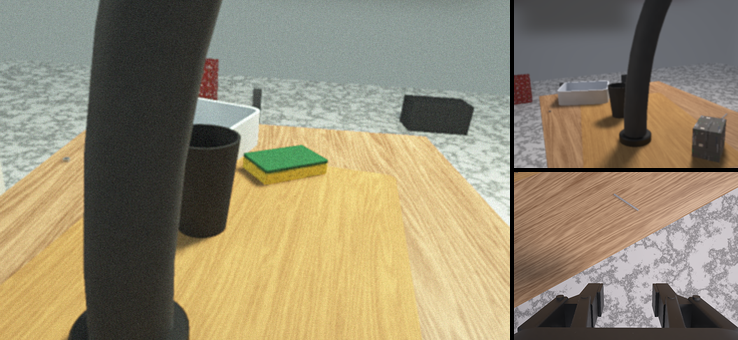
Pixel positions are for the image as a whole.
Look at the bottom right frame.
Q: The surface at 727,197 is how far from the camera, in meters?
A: 1.062 m.
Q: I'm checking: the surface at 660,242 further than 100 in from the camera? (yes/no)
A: No.
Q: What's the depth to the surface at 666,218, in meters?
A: 0.352 m.
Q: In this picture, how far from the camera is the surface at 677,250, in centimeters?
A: 109.0 cm.
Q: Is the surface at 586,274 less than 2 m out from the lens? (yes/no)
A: Yes.
